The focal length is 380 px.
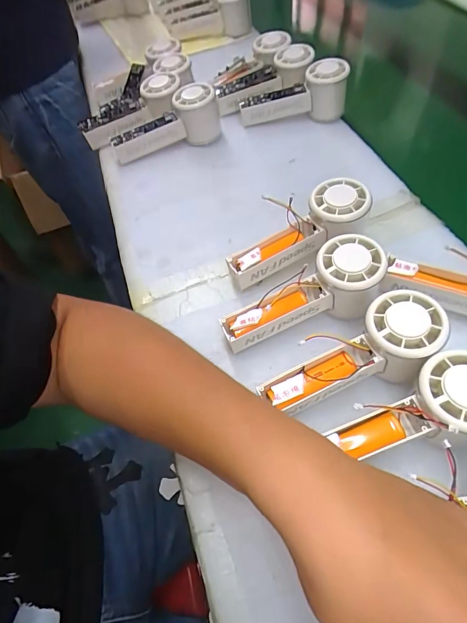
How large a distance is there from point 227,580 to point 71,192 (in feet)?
2.369

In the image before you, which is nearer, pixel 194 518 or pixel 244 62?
pixel 194 518

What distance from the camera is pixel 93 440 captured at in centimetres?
50.7

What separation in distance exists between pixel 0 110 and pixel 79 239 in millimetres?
503

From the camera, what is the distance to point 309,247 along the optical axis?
37.5 centimetres

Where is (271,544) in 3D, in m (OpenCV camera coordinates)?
(0.026, 0.156, 0.252)

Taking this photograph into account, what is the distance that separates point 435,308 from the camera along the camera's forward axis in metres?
0.285

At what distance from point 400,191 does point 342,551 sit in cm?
41.6

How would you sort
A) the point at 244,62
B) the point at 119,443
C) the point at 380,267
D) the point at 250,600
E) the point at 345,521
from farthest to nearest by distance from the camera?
the point at 244,62, the point at 119,443, the point at 380,267, the point at 250,600, the point at 345,521

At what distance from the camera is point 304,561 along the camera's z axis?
16.1 cm

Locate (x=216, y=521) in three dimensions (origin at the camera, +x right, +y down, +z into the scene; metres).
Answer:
(-0.012, 0.150, 0.270)

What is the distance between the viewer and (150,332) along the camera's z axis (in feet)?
0.905

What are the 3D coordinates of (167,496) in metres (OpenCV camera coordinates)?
(-0.078, 0.220, 0.449)

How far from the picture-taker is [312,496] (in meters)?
0.161

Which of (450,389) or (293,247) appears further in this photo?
(293,247)

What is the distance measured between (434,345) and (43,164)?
739 mm

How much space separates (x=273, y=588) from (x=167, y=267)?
293 mm

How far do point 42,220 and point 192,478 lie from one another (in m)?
1.064

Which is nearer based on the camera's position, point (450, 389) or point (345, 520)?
point (345, 520)

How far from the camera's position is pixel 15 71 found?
736mm

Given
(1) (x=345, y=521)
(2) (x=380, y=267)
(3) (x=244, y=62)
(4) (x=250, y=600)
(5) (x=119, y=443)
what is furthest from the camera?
(3) (x=244, y=62)

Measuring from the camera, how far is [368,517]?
0.157 meters

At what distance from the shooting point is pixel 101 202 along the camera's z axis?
2.364 ft
